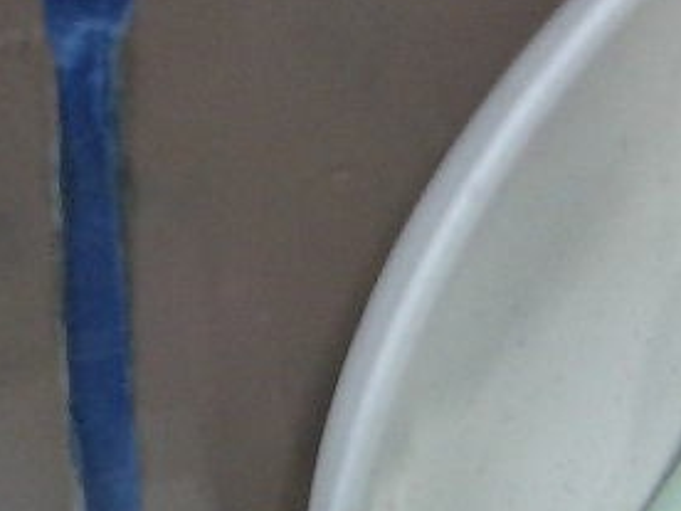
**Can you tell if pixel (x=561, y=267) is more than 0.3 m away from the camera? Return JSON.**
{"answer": false}

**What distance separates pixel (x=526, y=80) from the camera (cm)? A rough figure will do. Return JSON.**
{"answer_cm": 15}

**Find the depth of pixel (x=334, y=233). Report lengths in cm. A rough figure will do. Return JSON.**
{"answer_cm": 15}

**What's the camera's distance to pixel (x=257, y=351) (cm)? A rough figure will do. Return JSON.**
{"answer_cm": 16}

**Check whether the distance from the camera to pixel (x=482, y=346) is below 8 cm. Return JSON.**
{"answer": false}

